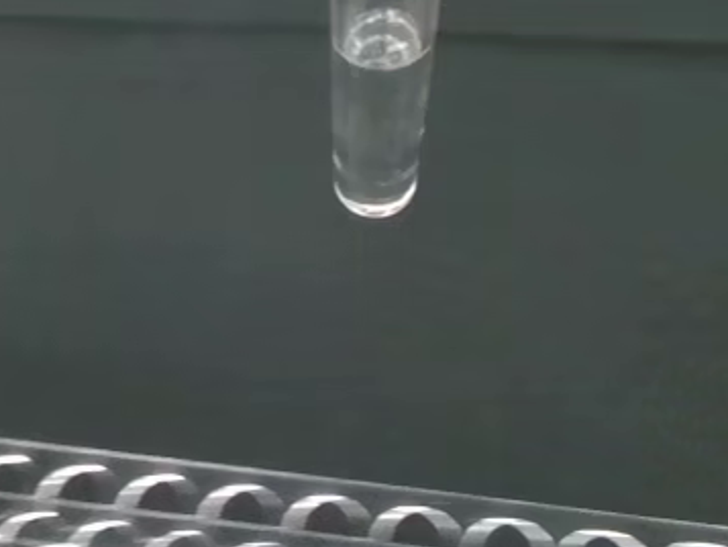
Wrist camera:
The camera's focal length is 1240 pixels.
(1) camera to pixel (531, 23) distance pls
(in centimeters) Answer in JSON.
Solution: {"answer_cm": 57.2}
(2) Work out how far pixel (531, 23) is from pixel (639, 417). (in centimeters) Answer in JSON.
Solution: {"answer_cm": 21.1}
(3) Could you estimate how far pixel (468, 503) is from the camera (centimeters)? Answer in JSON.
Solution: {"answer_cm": 41.0}
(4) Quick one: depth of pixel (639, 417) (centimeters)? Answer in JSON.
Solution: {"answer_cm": 43.8}
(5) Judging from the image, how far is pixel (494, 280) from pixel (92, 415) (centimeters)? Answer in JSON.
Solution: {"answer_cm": 15.8}
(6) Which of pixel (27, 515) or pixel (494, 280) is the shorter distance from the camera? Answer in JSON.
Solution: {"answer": "pixel (27, 515)"}
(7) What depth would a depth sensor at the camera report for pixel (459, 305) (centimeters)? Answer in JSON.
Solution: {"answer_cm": 47.2}
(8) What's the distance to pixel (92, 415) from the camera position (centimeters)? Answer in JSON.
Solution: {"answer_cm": 45.0}
